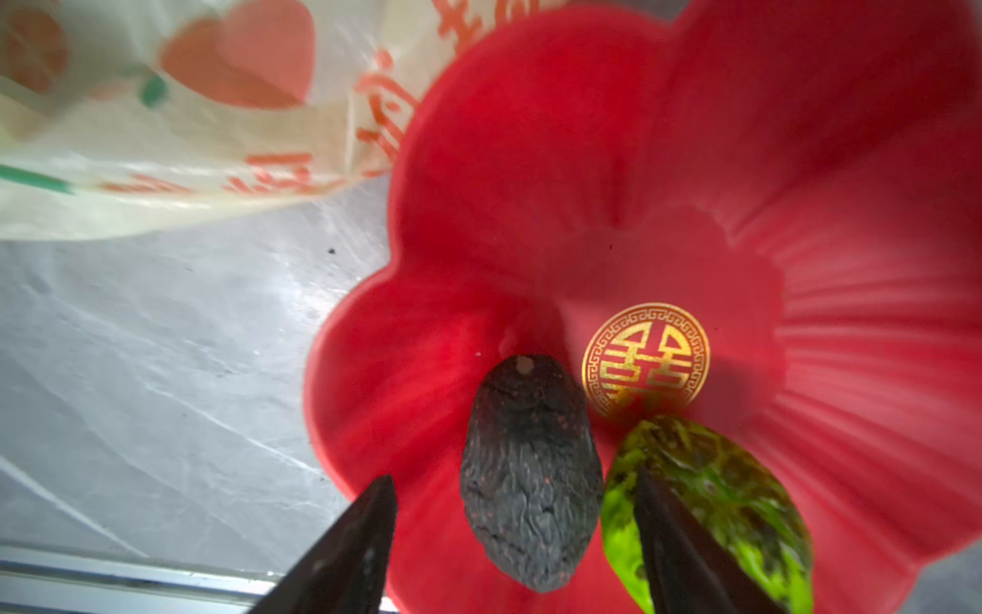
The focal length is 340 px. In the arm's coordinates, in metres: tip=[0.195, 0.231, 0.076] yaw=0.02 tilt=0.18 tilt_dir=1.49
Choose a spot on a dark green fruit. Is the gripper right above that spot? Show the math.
Dark green fruit: pixel (530, 467)
Spot straight below the gripper: (506, 443)
Offset right in the image ≈ 0.008 m
Offset up in the image ≈ -0.006 m
Image right, in the arm's axes = (cos(yaw), sin(yaw)) = (cos(0.02), sin(0.02)) = (1.000, 0.020)
Image up, in the arm's axes = (-sin(yaw), cos(yaw)) = (-0.020, 1.000)
Move = offset right × image right + offset up × image up = 0.008 × (1.000, 0.020) + (-0.006) × (-0.020, 1.000) = (0.008, -0.006) m
New position = tip + move = (0.195, 0.231) + (0.008, -0.006) = (0.203, 0.225) m
Distance to move = √(0.008² + (-0.006)²) = 0.010 m
Lined up (within 0.02 m)? 0.010 < 0.02, so yes
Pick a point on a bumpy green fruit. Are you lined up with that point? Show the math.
Bumpy green fruit: pixel (728, 489)
Spot straight below the gripper: (506, 443)
Offset right in the image ≈ 0.080 m
Offset up in the image ≈ -0.020 m
Image right, in the arm's axes = (cos(yaw), sin(yaw)) = (cos(0.02), sin(0.02)) = (1.000, 0.020)
Image up, in the arm's axes = (-sin(yaw), cos(yaw)) = (-0.020, 1.000)
Move = offset right × image right + offset up × image up = 0.080 × (1.000, 0.020) + (-0.020) × (-0.020, 1.000) = (0.080, -0.018) m
New position = tip + move = (0.195, 0.231) + (0.080, -0.018) = (0.275, 0.213) m
Distance to move = √(0.080² + (-0.018)²) = 0.082 m
Lined up (within 0.02 m)? 0.082 ≥ 0.02, so no
